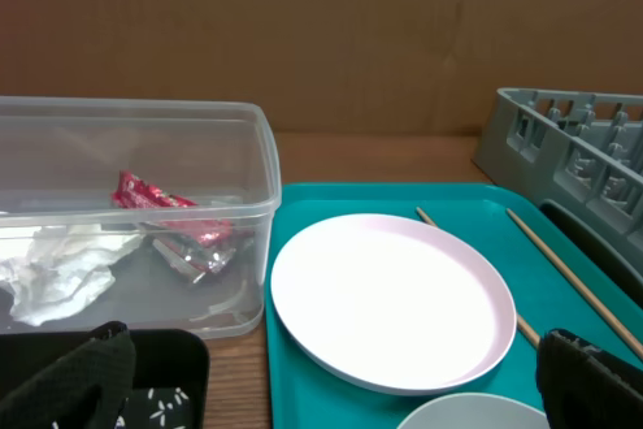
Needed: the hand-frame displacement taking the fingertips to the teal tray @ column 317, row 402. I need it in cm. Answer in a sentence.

Relative to the gripper's fingertips, the teal tray is positioned 1.2 centimetres left, 15.4 centimetres down and 10.4 centimetres forward.

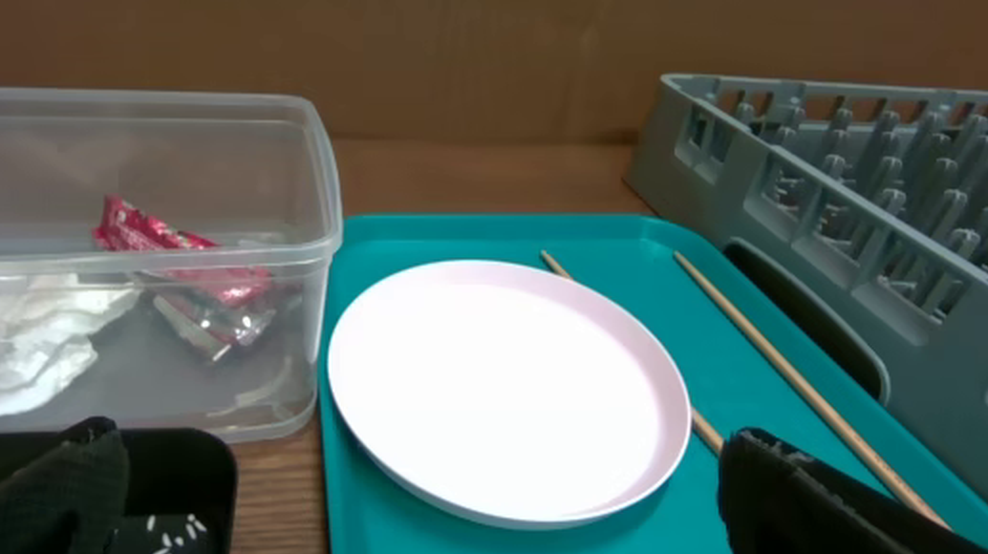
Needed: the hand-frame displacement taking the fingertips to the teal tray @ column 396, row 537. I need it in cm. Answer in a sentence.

Relative to the gripper's fingertips, the teal tray is positioned 1.2 centimetres left, 15.4 centimetres down and 10.3 centimetres forward.

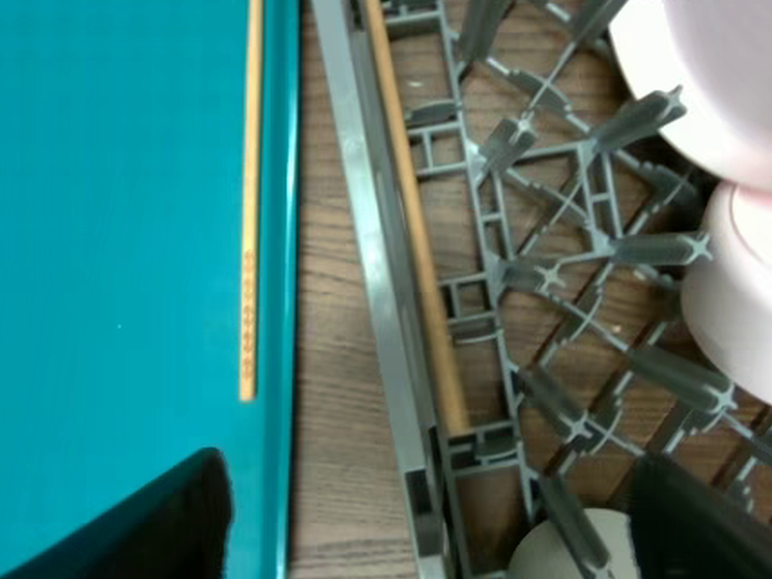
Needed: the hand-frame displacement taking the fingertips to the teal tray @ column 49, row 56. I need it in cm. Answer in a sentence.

Relative to the gripper's fingertips, the teal tray is positioned 18.7 centimetres left, 4.7 centimetres up and 22.8 centimetres forward.

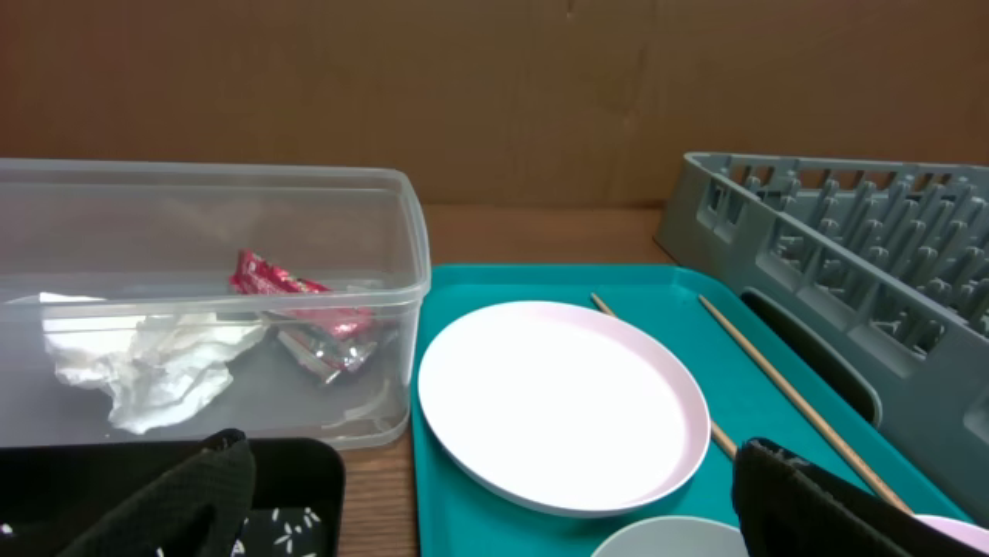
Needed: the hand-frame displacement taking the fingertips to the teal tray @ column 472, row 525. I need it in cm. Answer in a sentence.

Relative to the gripper's fingertips, the teal tray is positioned 1.2 centimetres left, 15.4 centimetres down and 10.5 centimetres forward.

